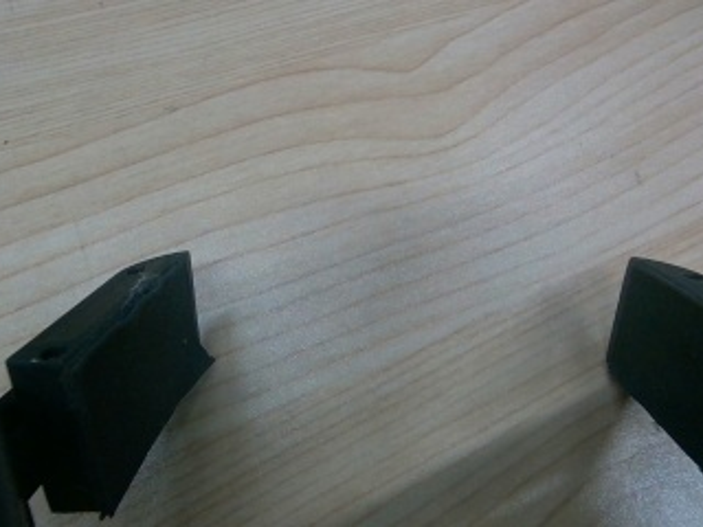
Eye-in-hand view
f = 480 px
<question>Estimate the real-world distance between the spot at <273, 178> and the spot at <422, 273>. Roughly is fine. Reply in plain English.</question>
<answer>They're about 4 centimetres apart.</answer>
<question>I need to know which is nearer the camera, the spot at <596, 442> or the spot at <273, 178>. Reply in plain English.</question>
<answer>The spot at <596, 442> is the nearer one.</answer>
<question>Work out how far the spot at <583, 407> is from the spot at <488, 431>. Roughly is fine. Reply in plain English.</question>
<answer>Looks like 2 centimetres.</answer>
<question>Say the depth of the spot at <466, 411>. Roughly is fine. Reply in plain English.</question>
<answer>Roughly 9 centimetres from the viewpoint.</answer>
<question>Which object lies further away from the lens, the spot at <488, 431> or the spot at <214, 130>? Reply in plain English.</question>
<answer>The spot at <214, 130>, by depth.</answer>
<question>The spot at <422, 273> — depth? Roughly is fine. Reply in plain English.</question>
<answer>11 centimetres or so.</answer>
